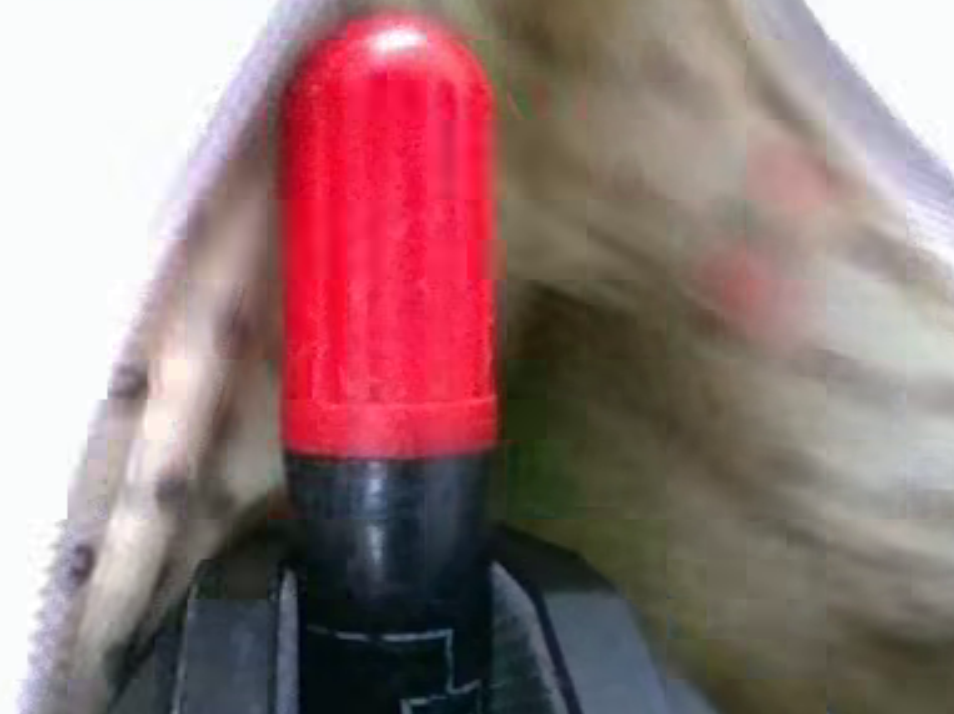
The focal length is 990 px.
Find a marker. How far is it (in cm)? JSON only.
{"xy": [388, 228], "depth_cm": 8.2}
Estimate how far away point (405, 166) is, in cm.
8.2
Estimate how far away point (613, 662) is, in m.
0.07
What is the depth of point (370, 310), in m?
0.08
